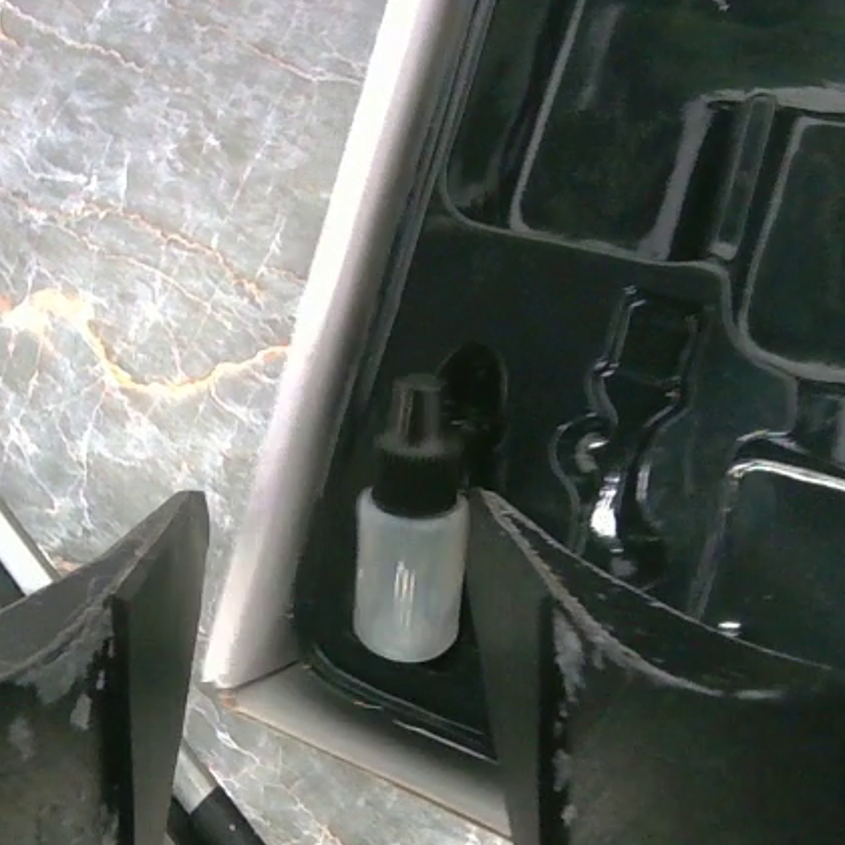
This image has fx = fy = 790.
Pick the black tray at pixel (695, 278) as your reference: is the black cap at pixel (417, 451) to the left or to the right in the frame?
left
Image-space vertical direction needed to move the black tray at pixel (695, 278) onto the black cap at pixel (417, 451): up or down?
down
